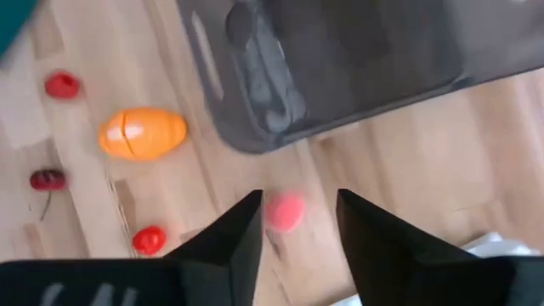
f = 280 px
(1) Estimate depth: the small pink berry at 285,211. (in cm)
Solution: 23.4 cm
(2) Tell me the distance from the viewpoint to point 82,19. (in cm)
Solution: 24.5 cm
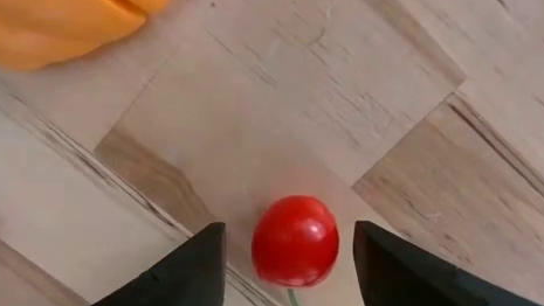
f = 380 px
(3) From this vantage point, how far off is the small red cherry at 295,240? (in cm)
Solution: 9.6 cm
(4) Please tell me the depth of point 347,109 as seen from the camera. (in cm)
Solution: 10.6 cm
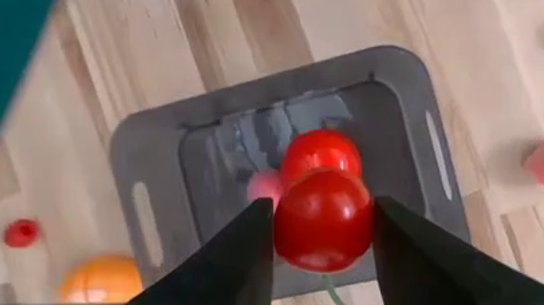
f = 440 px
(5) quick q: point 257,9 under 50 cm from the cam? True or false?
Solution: true
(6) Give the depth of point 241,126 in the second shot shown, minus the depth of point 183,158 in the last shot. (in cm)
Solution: -24.2 cm
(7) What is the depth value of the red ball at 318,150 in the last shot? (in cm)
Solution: 28.6 cm
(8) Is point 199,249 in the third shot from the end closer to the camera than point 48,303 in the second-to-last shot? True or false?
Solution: true
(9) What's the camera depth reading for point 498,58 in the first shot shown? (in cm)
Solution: 21.5 cm
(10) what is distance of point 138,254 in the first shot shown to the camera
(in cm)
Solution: 22.5 cm
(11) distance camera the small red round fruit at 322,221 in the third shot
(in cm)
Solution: 9.7 cm
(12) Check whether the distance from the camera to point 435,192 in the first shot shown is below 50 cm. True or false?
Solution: true
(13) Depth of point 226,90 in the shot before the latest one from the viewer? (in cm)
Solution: 10.4 cm
